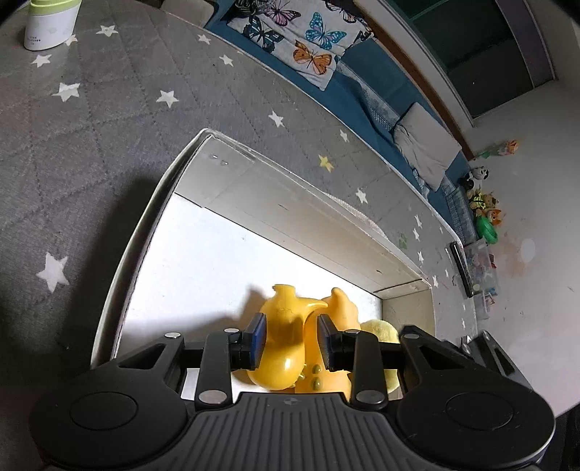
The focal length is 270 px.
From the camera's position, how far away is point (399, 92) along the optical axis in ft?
4.917

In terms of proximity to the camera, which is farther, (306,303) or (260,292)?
(260,292)

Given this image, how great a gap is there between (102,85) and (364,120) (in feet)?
5.082

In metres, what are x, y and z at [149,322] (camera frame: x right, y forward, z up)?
(-0.086, 0.142, -0.041)

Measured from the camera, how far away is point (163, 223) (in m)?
0.167

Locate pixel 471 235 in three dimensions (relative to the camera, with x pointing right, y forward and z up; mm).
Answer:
(1458, 1845, 157)

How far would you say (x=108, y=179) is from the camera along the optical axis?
0.495ft

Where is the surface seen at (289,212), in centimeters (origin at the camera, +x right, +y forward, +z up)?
(-0.2, 19.1, 3.0)

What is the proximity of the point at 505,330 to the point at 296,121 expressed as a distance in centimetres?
222.6

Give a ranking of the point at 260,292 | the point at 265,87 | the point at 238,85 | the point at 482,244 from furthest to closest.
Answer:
the point at 482,244, the point at 265,87, the point at 238,85, the point at 260,292

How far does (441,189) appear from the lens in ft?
6.776

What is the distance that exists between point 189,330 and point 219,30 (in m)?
1.236

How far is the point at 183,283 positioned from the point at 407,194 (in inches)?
19.16

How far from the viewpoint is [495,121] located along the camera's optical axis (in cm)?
200.4

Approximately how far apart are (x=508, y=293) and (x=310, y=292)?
7.347 feet

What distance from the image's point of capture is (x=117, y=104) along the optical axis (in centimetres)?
16.6

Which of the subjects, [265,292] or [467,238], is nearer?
[265,292]

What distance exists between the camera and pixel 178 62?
0.223 meters

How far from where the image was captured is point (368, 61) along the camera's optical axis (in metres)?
1.314

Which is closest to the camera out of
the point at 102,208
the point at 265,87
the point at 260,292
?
the point at 102,208

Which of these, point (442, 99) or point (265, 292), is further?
point (442, 99)

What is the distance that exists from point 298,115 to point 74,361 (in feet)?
1.198

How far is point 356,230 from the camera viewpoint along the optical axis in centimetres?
20.4
